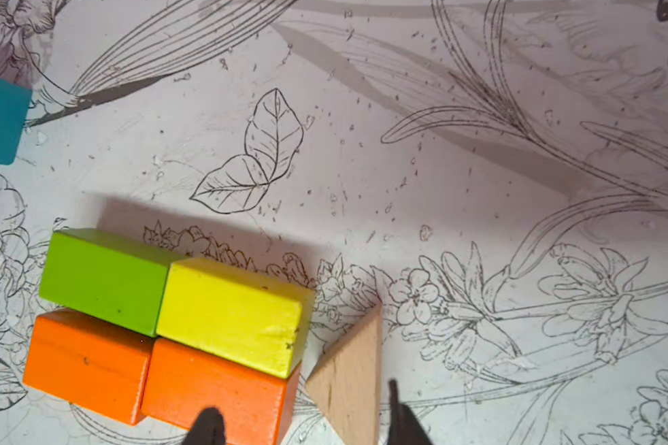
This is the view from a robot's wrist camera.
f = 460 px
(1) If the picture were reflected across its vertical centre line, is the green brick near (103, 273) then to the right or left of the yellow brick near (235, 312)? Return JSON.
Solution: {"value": "right"}
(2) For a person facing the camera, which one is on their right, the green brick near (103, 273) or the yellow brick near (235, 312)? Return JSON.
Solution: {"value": "the green brick"}
